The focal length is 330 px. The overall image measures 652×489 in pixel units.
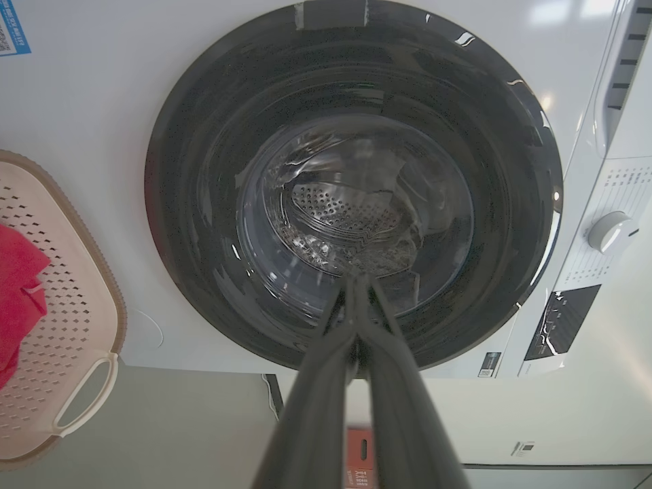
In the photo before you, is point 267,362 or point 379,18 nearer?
point 379,18

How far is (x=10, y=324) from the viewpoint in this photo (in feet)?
1.369

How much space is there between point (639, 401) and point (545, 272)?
0.560 metres

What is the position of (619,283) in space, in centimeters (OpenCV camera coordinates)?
(47.3, 6.4, 48.3)

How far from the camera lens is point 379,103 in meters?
0.339

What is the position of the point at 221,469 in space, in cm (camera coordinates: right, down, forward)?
(-32.9, 70.8, 107.3)

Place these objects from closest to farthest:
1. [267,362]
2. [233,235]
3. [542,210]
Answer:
[542,210], [233,235], [267,362]

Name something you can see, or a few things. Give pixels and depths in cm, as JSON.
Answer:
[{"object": "basket", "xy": [72, 284], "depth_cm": 47.9}]

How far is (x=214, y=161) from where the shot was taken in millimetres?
386

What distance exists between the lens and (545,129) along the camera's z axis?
1.008ft

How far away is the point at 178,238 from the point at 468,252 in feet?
1.215

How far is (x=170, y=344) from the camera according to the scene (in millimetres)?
613

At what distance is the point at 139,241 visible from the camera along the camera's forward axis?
48.4 centimetres

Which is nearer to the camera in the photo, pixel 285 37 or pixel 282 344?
pixel 285 37

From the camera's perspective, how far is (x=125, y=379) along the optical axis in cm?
69.8

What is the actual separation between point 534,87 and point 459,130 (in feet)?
0.273

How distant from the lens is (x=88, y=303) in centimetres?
49.4

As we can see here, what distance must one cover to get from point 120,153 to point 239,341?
0.975 ft
